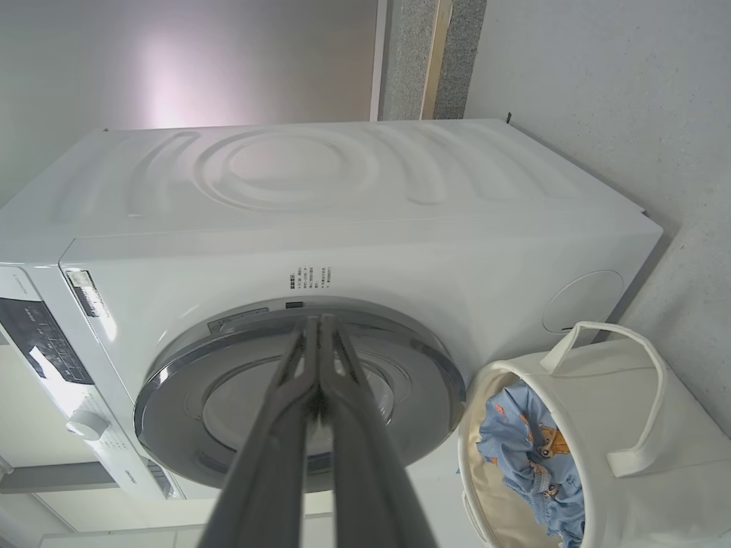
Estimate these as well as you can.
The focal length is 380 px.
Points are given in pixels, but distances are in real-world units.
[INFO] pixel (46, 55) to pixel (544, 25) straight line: 1.217 m.
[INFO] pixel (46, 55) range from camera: 0.900 m.
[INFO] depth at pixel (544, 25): 0.690 m.
